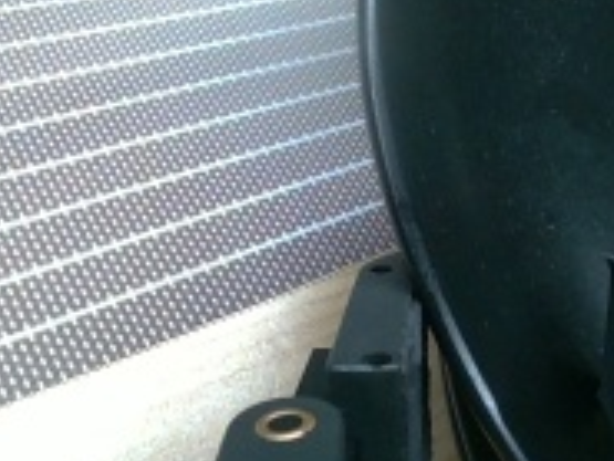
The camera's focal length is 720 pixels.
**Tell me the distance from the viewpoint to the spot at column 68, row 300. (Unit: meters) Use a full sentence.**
Measured from the camera, the spot at column 68, row 300 is 0.154 m away.

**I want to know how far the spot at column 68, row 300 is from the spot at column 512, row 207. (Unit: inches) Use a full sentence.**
A straight line from the spot at column 68, row 300 to the spot at column 512, row 207 would be 3.5 in long.

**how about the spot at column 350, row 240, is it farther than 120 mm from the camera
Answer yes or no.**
yes

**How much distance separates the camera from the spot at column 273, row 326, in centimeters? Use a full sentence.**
In this image, the depth of the spot at column 273, row 326 is roughly 15.6 cm.

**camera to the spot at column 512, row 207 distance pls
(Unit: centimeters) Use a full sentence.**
The distance between the lens and the spot at column 512, row 207 is 12.4 cm.

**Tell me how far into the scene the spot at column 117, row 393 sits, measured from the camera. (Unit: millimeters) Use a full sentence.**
The range from the camera to the spot at column 117, row 393 is 144 mm.

